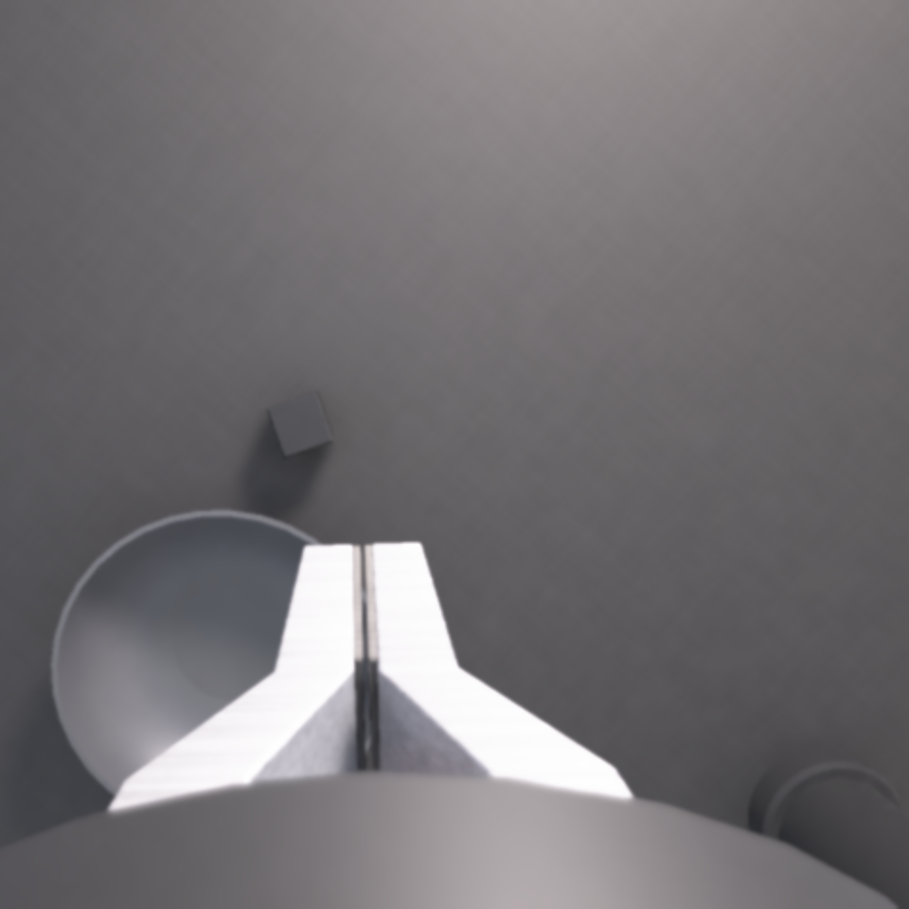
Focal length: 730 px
**How far is the bowl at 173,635 from the tool's pointing line, up or down, in the wrist camera image? In metres, please. Roughly is fine.**
A correction of 0.22 m down.

**What's the spacing between the jaw tips and pixel 694,298? In metres, please. Roughly is fine.**
0.40 m away.

**Which way is pixel 216,243 from the hand, and how far along each of the hand's axes? In metres, please. Roughly is fine.**
0.08 m to the left, 0.00 m up and 0.35 m forward from the fingertips.

**Give me the fingertip distance to pixel 148,347. In metres, please. Roughly is fine.**
I'd put it at 0.35 m.

**How far do I shift left or right to line up with the bowl? In metres, please. Roughly is fine.**
Should be 0.11 m to the left.

**how far do the fingers have to go forward to get to the bowl
In metres, please. Roughly is fine.**
0.27 m or so.

